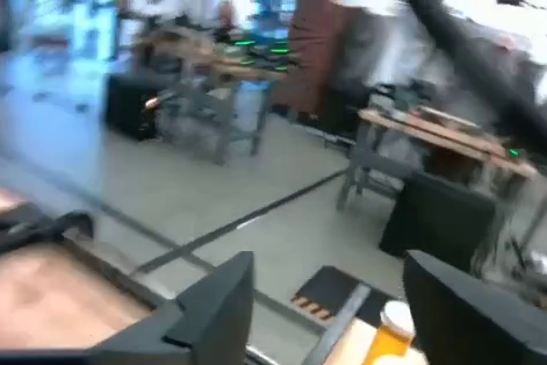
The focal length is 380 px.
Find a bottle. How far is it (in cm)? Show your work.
Pixel: (394, 335)
Endpoints: (374, 337), (407, 349)
Size in the image = sqrt((407 - 374)^2 + (349 - 337)^2) = 35 px
True size: about 2.3 cm
Distance = focal length * true size / size in the image = 380 * 2.3 / 35 = 25.0 cm
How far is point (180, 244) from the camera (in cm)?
207.3
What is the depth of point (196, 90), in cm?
343.8
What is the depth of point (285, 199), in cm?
298.4
